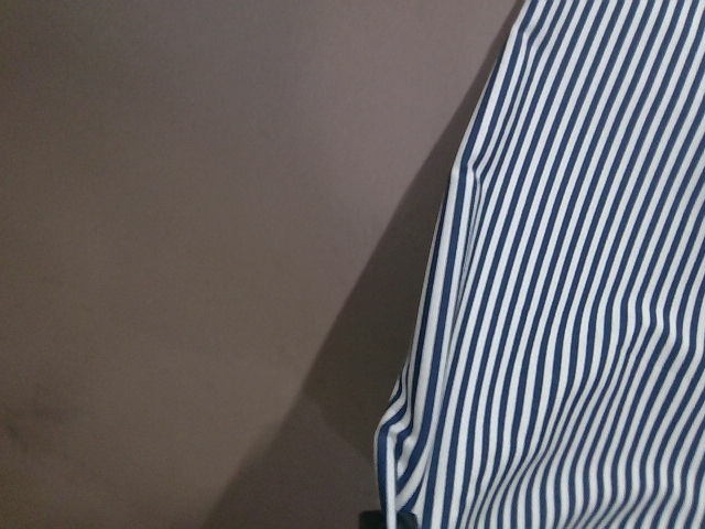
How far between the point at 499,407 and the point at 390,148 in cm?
11.7

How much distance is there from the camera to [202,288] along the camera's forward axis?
8.66 inches

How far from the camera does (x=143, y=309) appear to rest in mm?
219

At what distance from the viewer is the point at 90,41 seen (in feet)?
0.720

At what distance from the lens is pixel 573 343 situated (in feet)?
0.716

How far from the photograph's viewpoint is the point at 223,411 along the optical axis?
0.220 metres

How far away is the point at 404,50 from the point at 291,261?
10.4 cm

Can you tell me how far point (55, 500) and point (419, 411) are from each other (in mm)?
162

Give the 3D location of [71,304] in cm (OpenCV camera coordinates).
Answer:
(-12.0, 1.6, 21.9)

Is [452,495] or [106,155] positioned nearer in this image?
[452,495]

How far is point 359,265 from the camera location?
0.221 m

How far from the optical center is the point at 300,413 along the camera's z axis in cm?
22.0

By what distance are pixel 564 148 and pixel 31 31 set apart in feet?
0.771

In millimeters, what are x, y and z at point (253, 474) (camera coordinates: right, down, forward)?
(-42, 89, 220)

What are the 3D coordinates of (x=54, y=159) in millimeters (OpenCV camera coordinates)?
(-128, -46, 219)

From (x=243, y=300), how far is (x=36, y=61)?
0.446 feet

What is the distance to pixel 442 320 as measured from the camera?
0.187m

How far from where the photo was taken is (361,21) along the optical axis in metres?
0.222

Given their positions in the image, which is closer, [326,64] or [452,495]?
[452,495]

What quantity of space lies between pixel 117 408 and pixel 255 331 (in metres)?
0.067
